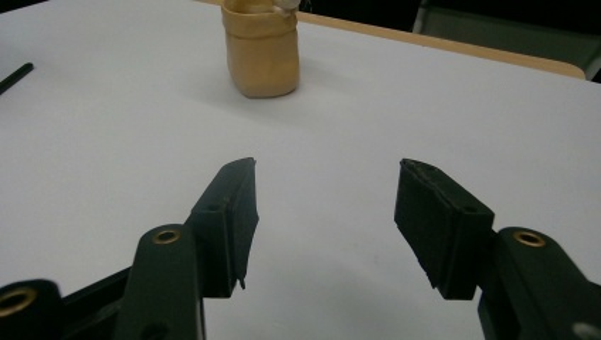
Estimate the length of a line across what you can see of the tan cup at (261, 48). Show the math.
Physical span ≈ 6.4 cm
Edges: (227, 48), (296, 48)
Span in the image = 296 - 227 = 69 px
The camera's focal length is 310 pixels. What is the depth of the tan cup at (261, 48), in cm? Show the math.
Distance = focal length · physical span / span in the image = 310 · 6.4 / 69 = 28.8 cm
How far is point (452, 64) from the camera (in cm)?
36.1
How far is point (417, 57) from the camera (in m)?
0.373
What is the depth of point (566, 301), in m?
0.052
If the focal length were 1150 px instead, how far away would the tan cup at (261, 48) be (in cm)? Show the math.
Distance = focal length · physical span / span in the image = 1150 · 6.4 / 69 = 106.7 cm
